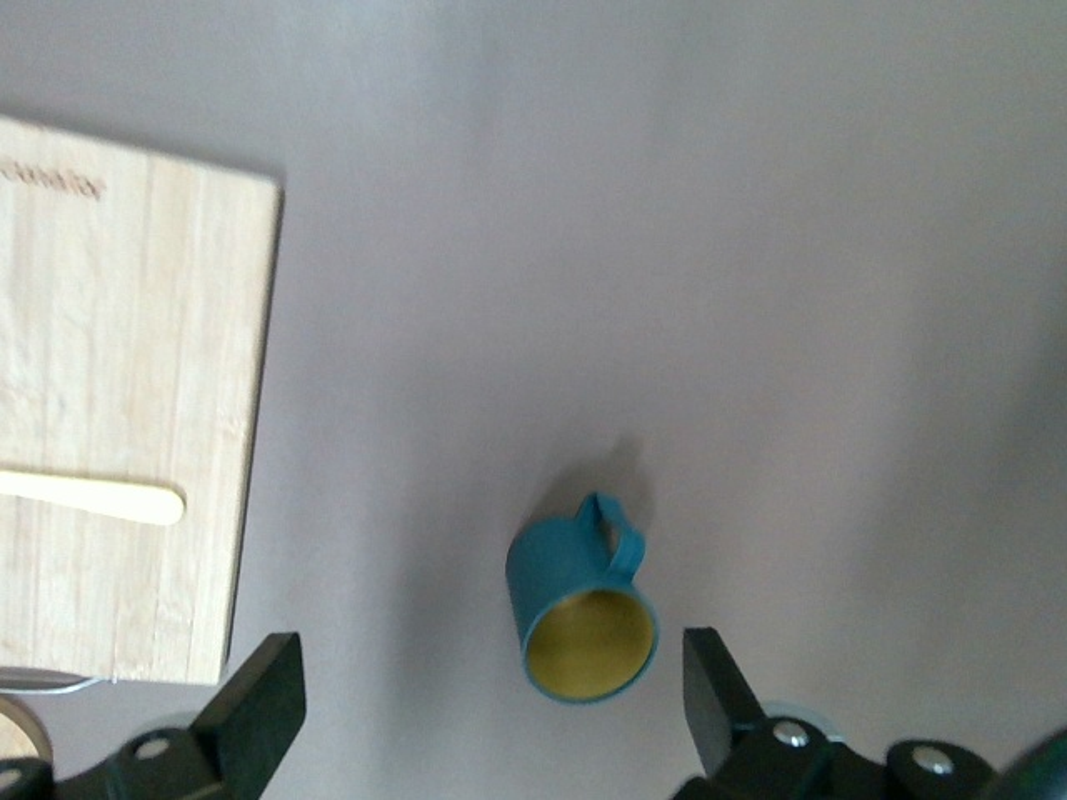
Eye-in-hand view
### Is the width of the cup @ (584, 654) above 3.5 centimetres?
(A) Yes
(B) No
(A)

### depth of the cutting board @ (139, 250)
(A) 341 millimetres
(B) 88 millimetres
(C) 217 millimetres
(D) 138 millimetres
(A)

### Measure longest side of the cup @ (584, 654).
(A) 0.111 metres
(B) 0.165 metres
(A)

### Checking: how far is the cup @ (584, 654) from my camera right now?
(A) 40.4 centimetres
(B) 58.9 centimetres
(A)

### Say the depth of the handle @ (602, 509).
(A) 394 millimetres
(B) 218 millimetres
(A)

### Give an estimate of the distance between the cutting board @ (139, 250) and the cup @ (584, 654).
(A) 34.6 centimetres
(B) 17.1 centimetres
(A)

